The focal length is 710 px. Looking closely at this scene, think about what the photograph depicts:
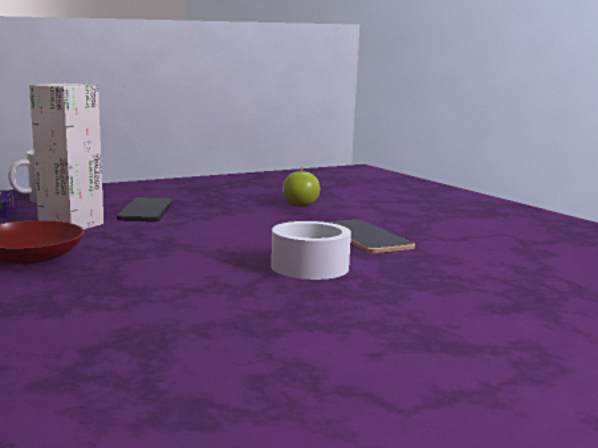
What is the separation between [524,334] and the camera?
28.28 inches

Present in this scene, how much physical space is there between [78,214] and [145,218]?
111 mm

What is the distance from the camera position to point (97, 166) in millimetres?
1056

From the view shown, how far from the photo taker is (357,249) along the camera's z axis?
99.4 centimetres

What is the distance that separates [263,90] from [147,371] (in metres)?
1.114

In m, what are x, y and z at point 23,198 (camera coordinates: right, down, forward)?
(-0.496, -0.048, 1.249)

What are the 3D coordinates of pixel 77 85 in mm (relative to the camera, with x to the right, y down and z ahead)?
(-317, -200, 1009)

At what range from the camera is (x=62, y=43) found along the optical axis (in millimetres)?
1375

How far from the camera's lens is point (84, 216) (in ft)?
3.427

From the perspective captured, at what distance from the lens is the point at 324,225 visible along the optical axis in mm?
928

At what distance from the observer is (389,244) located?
0.995 m

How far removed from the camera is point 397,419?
541 mm

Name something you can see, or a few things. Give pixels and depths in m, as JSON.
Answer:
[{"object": "phone", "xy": [145, 210], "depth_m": 1.151}, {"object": "bowl", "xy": [28, 239], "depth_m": 0.946}]
